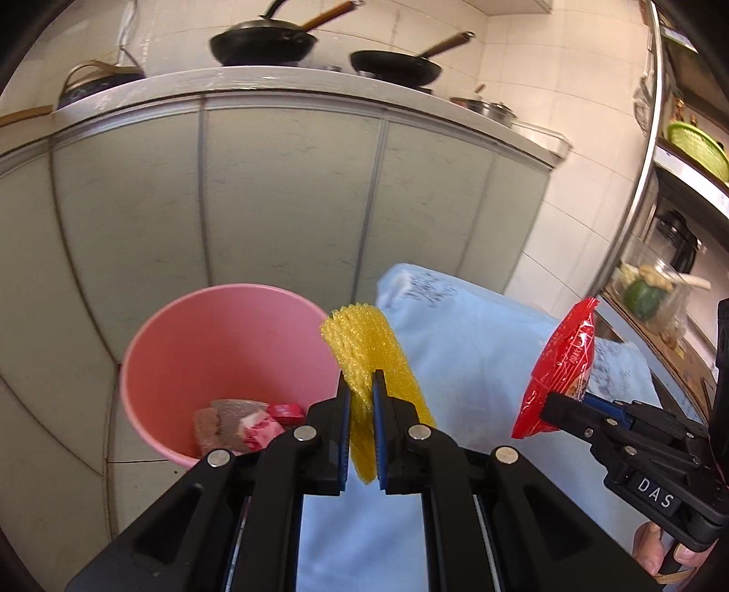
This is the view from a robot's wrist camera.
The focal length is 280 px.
Q1. Which sits in front relative to the camera, pixel (541, 278) or pixel (280, 375)?
A1. Pixel (280, 375)

Q2. Which sits in front relative to the camera, pixel (314, 451) or pixel (555, 421)?
A2. Pixel (314, 451)

Q3. Which sits in front relative to the camera, pixel (234, 427) or pixel (276, 465)?
A3. Pixel (276, 465)

